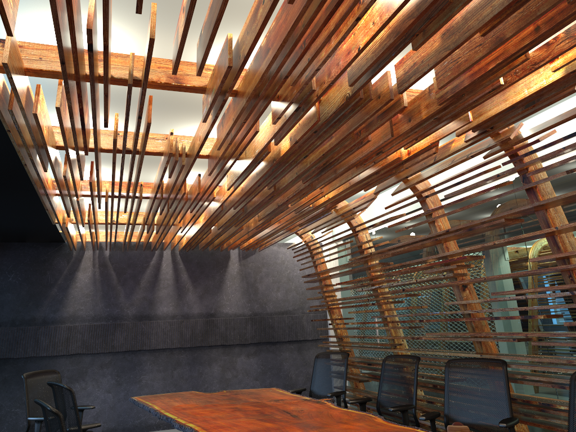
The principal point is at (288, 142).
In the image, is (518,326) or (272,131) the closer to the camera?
(272,131)

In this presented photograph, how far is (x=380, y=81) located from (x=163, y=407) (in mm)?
4263

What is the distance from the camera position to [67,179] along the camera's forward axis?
452cm

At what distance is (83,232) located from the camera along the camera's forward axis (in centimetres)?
752

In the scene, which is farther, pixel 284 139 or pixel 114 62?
pixel 284 139

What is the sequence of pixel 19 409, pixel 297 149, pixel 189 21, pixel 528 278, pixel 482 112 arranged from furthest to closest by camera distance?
1. pixel 19 409
2. pixel 528 278
3. pixel 297 149
4. pixel 482 112
5. pixel 189 21

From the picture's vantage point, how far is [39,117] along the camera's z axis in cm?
320

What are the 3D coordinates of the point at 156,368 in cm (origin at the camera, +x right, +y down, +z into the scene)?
(-220, 378, 822)

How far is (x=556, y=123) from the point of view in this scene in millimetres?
3379

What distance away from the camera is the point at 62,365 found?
7.81 metres

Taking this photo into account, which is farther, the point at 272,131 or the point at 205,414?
the point at 205,414

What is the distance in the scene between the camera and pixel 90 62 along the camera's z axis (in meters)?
2.54

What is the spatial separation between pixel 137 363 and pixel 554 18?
319 inches

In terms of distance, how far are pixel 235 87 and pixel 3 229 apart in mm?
5422

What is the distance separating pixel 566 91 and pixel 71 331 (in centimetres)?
793

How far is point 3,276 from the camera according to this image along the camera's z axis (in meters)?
7.96

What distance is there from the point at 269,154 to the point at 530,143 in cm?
212

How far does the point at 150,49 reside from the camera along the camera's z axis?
8.09 feet

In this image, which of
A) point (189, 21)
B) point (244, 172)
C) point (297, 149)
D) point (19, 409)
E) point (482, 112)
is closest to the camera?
point (189, 21)

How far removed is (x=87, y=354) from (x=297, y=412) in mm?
4821

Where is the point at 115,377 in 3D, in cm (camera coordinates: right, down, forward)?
(-279, 381, 799)

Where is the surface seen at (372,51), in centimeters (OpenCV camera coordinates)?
(46, -50, 271)

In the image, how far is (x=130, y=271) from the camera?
861 centimetres
